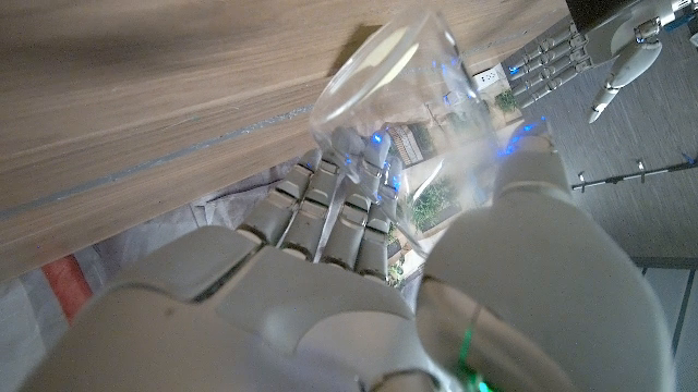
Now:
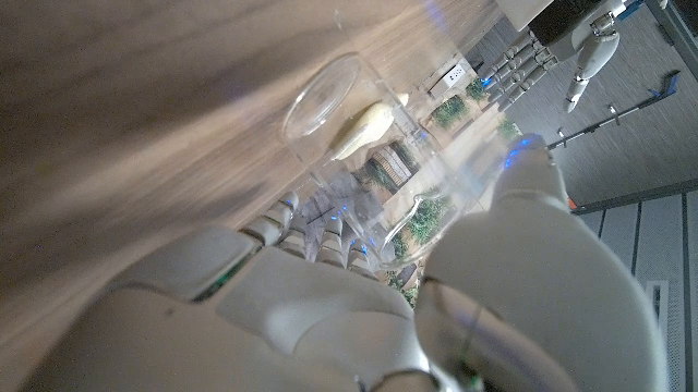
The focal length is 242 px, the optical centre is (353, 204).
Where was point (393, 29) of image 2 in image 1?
out of view
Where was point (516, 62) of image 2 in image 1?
[549, 57]
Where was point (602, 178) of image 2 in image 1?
[612, 233]
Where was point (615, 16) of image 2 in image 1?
[662, 25]
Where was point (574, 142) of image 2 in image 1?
[593, 189]
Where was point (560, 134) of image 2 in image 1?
[580, 177]
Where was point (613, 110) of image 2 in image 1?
[641, 166]
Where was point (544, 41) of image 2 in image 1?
[581, 25]
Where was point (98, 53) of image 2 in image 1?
out of view
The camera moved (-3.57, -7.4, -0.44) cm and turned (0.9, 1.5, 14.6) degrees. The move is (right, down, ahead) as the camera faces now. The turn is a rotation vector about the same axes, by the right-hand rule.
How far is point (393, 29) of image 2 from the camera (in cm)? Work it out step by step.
Same point in image 1: out of view, so can't triangulate
Depth by eye ≈ 14.7 cm
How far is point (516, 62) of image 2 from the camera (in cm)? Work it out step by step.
Same point in image 1: (549, 57)
Lens distortion: small, but non-square pixels can throw off triangulation
Depth by eye ≈ 46.0 cm
